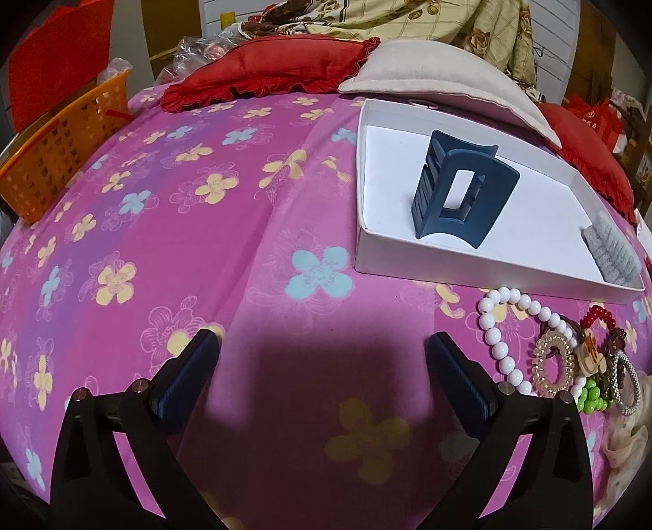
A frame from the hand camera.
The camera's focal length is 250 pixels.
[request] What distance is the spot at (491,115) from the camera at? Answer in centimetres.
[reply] 31.3 centimetres.
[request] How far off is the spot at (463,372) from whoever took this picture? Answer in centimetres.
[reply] 7.7 centimetres.
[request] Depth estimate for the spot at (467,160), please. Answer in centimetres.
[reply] 10.6 centimetres.
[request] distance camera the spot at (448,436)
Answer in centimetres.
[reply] 8.6 centimetres.
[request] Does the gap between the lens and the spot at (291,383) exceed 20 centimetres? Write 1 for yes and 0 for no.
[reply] 0
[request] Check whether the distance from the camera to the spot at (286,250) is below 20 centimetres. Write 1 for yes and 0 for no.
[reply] 1
